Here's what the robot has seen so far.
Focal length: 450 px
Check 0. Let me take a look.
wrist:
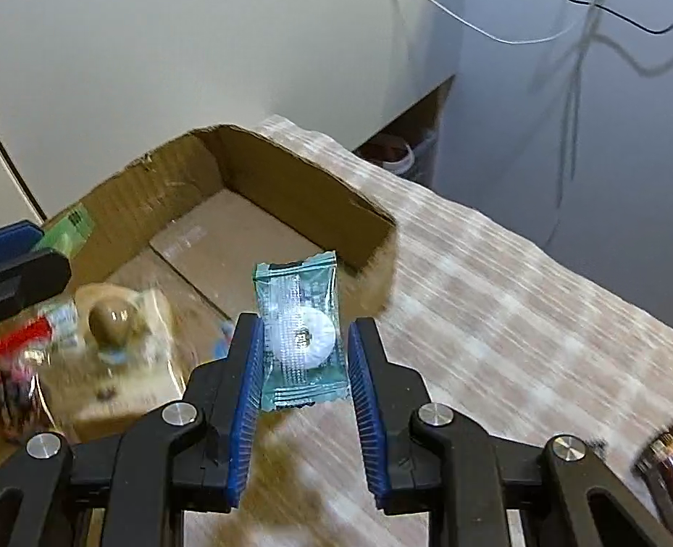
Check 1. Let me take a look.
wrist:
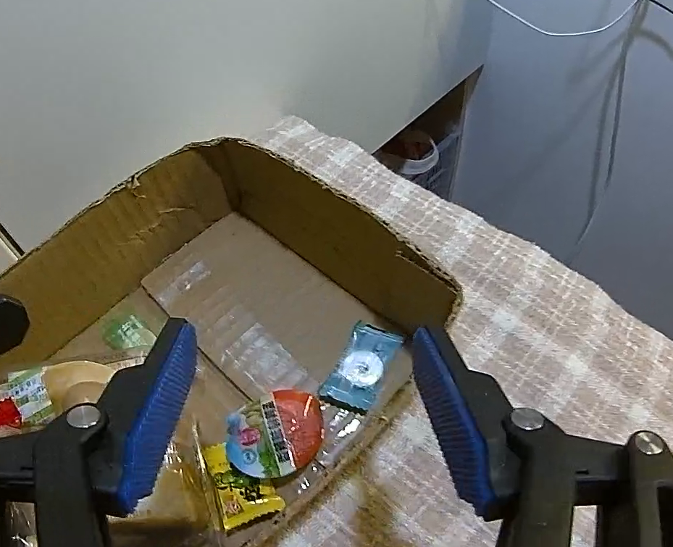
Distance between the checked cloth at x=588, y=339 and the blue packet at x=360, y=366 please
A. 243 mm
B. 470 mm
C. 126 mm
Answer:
C
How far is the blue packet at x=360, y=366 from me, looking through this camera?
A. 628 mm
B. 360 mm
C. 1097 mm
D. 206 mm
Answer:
D
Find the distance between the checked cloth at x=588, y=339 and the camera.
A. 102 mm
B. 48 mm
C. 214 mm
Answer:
C
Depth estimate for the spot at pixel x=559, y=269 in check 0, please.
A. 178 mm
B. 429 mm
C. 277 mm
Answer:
C
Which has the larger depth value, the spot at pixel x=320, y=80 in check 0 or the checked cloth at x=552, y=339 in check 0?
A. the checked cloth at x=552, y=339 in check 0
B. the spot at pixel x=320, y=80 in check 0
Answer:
B
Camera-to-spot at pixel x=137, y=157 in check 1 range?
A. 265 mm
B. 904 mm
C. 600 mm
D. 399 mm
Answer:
A
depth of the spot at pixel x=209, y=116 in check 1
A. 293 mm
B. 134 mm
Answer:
A
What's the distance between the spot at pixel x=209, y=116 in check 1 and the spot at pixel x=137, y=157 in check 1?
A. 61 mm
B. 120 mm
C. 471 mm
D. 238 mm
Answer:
A
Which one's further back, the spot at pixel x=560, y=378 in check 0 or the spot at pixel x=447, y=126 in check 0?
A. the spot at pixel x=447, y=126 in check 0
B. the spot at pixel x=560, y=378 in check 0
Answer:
A
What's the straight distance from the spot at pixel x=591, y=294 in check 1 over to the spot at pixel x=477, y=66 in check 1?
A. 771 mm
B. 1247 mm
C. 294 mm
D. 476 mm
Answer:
D
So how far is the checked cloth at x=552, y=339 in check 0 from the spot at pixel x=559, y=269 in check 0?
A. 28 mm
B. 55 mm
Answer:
B
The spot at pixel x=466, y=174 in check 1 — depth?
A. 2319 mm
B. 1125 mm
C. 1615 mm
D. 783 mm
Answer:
D
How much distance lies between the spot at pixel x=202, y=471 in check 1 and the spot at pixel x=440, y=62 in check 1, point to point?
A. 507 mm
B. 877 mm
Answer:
A
